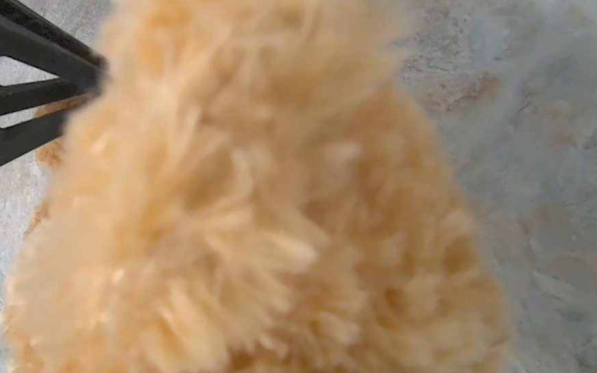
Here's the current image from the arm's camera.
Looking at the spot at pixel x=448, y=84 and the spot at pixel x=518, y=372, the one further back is the spot at pixel x=448, y=84.
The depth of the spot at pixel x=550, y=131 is 22 centimetres.
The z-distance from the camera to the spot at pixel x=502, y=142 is 23 centimetres.
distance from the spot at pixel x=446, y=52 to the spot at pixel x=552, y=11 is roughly 4 centimetres
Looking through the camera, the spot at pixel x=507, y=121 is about 23 centimetres away.
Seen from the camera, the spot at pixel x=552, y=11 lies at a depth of 23 centimetres.
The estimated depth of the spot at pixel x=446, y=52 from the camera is 25 centimetres.
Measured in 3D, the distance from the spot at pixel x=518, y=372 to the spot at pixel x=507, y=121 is 9 centimetres.
